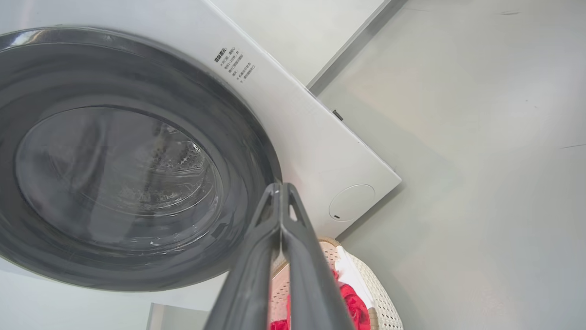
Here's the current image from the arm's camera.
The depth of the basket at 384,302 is 38.4 cm.
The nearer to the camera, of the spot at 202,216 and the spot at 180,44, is the spot at 180,44.
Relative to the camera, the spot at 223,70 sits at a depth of 33.6 cm.
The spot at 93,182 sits 39.9 cm from the camera.
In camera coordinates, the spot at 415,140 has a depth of 61.7 cm.
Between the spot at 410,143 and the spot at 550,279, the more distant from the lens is the spot at 410,143.
